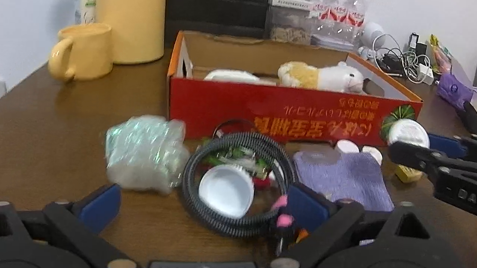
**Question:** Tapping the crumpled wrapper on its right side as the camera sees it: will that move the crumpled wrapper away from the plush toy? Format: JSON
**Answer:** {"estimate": "yes"}

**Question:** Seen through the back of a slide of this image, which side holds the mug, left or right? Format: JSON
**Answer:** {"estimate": "right"}

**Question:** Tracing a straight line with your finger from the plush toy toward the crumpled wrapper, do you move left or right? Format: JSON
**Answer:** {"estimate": "left"}

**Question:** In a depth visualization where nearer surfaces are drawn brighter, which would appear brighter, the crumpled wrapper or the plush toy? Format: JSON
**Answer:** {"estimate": "the crumpled wrapper"}

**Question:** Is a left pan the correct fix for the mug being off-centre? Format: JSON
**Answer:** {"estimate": "yes"}

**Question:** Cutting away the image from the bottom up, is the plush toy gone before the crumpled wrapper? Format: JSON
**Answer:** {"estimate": "no"}

